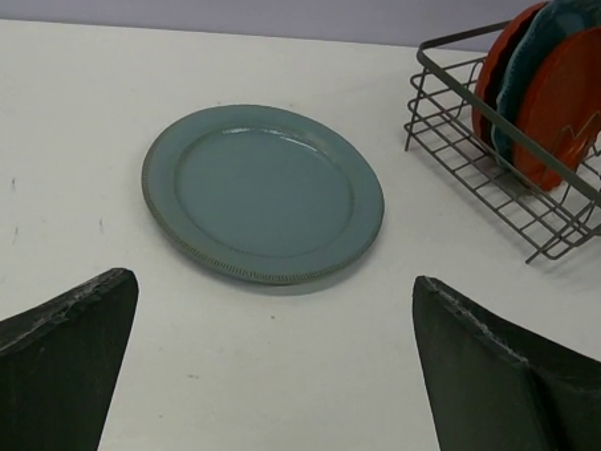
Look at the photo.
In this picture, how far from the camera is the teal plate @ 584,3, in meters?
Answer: 0.503 meters.
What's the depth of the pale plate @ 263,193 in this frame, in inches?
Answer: 18.8 inches.
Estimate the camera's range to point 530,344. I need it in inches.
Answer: 3.7 inches.
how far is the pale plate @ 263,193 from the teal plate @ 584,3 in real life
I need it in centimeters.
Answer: 36.0 centimeters.
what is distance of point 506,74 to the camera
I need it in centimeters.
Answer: 47.9 centimeters.
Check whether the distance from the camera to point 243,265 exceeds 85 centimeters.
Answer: Nope.
